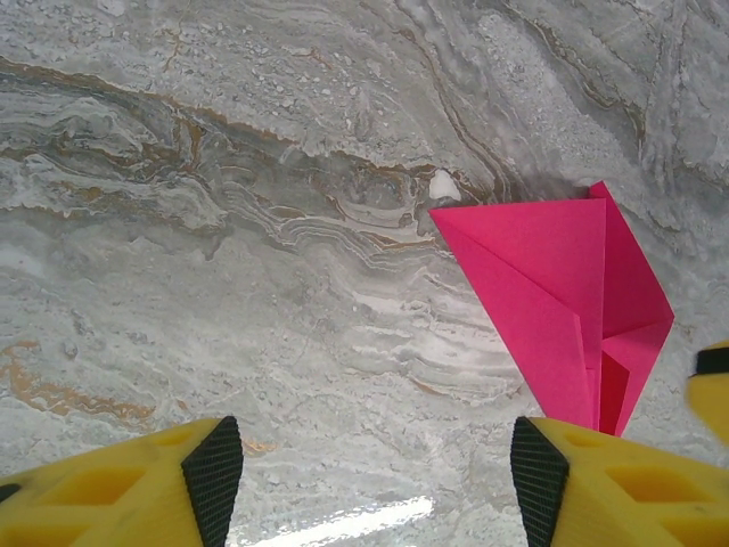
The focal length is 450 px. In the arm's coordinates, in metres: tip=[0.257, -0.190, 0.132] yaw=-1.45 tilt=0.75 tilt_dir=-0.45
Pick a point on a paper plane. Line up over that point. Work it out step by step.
Paper plane: at (563, 279)
Where the gripper would land: (256, 393)
Error right in the picture ≈ 0.165 m
Error up in the picture ≈ 0.058 m
Picture right, in the arm's axes = (cos(yaw), sin(yaw)) = (cos(-1.45), sin(-1.45)) = (0.121, -0.993)
Picture up, in the arm's axes = (-sin(yaw), cos(yaw)) = (0.993, 0.121)
Move = error right × picture right + error up × picture up = 0.165 × (0.121, -0.993) + 0.058 × (0.993, 0.121) = (0.078, -0.157) m
Target = tip + move = (0.257, -0.190) + (0.078, -0.157) = (0.335, -0.347) m
Distance to move = √(0.078² + (-0.157)²) = 0.175 m
Lined up already (within 0.02 m)? 0.175 ≥ 0.02, so no
